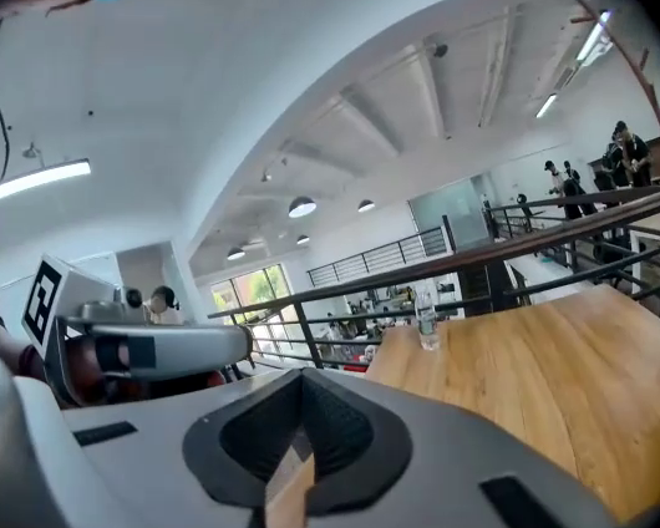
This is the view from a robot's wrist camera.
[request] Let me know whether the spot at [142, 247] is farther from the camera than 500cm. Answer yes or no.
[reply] No
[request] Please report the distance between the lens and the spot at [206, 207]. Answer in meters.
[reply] Approximately 1.834m
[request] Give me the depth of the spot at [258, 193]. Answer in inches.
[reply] Approximately 172.0in
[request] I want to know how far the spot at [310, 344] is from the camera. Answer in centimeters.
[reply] Approximately 142.3cm
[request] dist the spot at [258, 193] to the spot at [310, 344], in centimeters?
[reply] Approximately 414.3cm
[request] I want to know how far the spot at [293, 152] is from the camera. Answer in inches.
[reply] Approximately 143.9in
